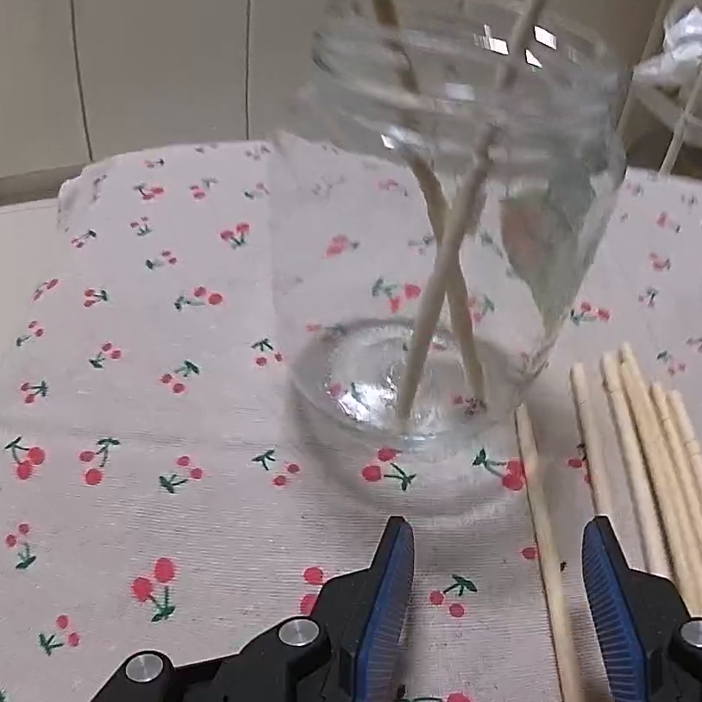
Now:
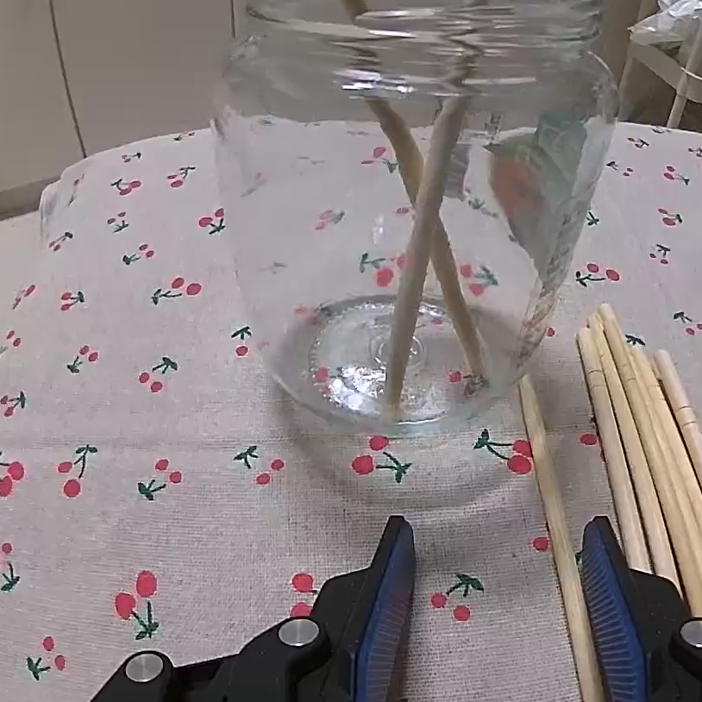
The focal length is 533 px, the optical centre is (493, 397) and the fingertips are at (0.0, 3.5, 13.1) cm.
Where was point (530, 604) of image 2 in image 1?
[518, 605]
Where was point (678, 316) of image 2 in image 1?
[661, 356]
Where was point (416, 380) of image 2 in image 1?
[422, 400]
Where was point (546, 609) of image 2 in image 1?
[531, 610]
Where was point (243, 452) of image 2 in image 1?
[261, 454]
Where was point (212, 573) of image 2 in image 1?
[228, 563]
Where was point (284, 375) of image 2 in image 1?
[305, 387]
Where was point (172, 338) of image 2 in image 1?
[195, 344]
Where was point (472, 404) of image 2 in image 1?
[472, 425]
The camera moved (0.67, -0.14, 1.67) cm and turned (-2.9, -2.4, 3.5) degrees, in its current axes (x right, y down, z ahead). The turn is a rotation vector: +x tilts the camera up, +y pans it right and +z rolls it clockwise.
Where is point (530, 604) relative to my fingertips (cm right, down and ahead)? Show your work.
In image 1: (518, 605)
Lens distortion: small
Corrected for the turn = (518, 605) rotated by (2.9, 2.4, -3.5) degrees = (551, 573)
Parallax in y = 573 − 604 = -31 px
Pixels from centre = 573 − 397 = 176 px
Depth = (focal length × move down − pixels from centre × move ahead) ÷ parallax = (533 × (-0.14) − 176 × 1.67) ÷ (-31) = (-74.62 − 293.92) ÷ (-31) = -368.54 ÷ (-31) = 11.9 cm
Right of the camera ≈ 0.9 cm
Down from the camera ≈ 4.9 cm
Offset = (right, down, depth) − fingertips = (0.9, 4.9, 11.9) − (0.0, 3.5, 13.1) = (0.9, 1.4, -1.2) cm
Between the fingers? maybe
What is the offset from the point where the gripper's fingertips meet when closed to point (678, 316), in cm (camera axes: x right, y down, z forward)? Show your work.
In image 1: (661, 356)
Lens distortion: small
Corrected for the turn = (661, 356) rotated by (2.9, 2.4, -3.5) degrees = (683, 317)
Parallax in x = 683 − 678 = 5 px, too small to triangulate
Depth ≈ 19.6 cm
Right of the camera ≈ 7.1 cm
Down from the camera ≈ -3.1 cm
Offset = (right, down, depth) − fingertips = (7.1, -3.1, 19.6) − (0.0, 3.5, 13.1) = (7.1, -6.6, 6.5) cm
Between the fingers? no
